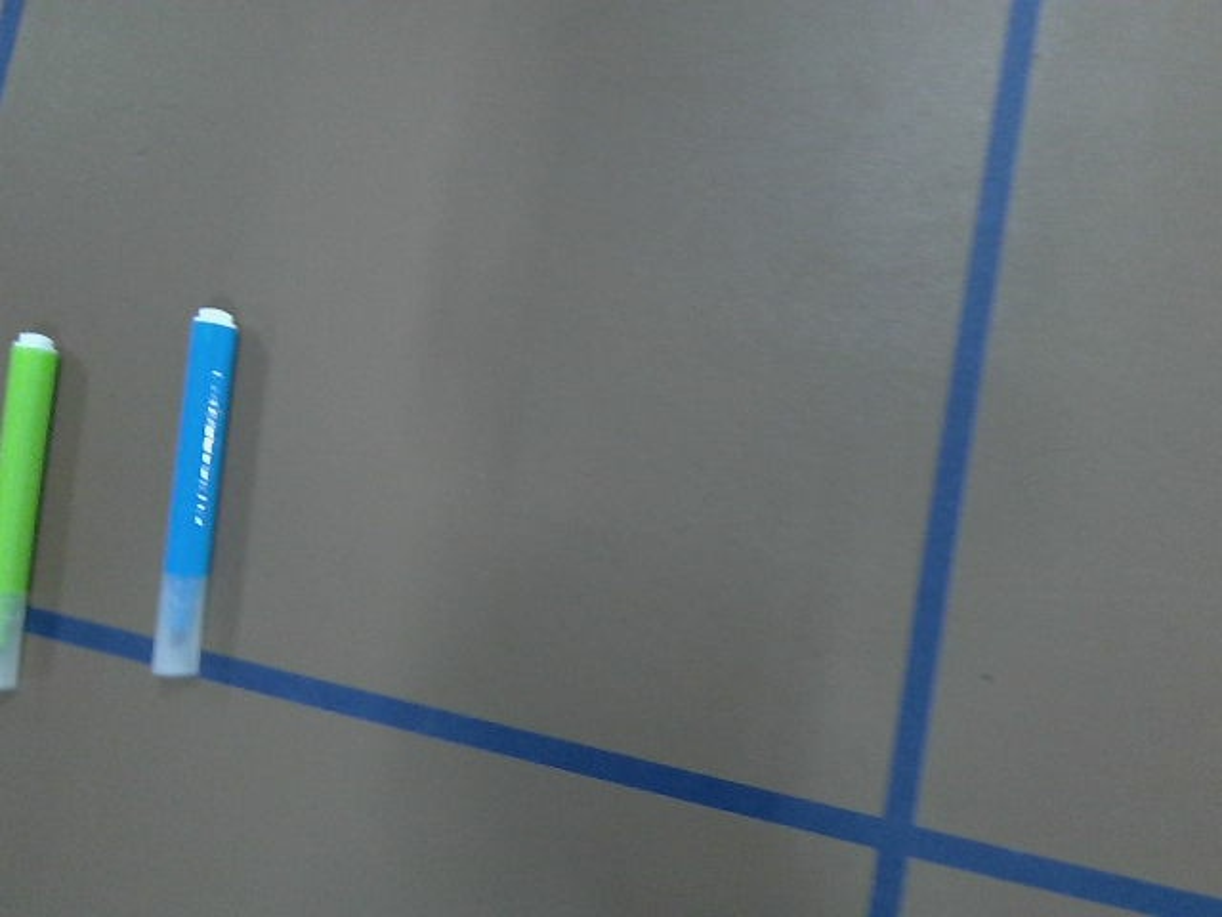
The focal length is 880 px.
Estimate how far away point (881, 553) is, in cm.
30.6
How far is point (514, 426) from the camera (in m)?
0.329
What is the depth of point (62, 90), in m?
0.370
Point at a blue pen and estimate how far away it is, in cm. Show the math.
Pixel: (214, 333)
Opposite edges: (174, 675), (217, 310)
Size in the image = √((217 - 174)² + (675 - 310)²) = 368 px
Physical size ≈ 14.2 cm
Distance from the camera = focal length · physical size / size in the image = 880 · 14.2 / 368 = 34.0 cm
